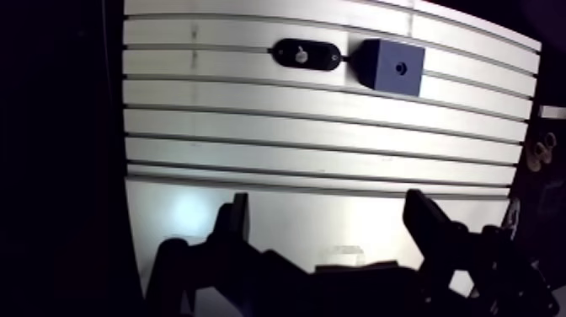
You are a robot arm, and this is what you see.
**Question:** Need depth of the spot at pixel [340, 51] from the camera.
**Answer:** 48.0 centimeters.

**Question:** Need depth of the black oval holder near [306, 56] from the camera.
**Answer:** 43.3 centimeters.

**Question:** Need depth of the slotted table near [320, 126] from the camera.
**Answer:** 52.3 centimeters.

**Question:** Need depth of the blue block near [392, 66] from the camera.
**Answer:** 42.1 centimeters.

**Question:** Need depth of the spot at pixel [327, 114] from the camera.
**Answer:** 51.5 centimeters.

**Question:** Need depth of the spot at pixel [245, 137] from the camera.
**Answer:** 52.7 centimeters.

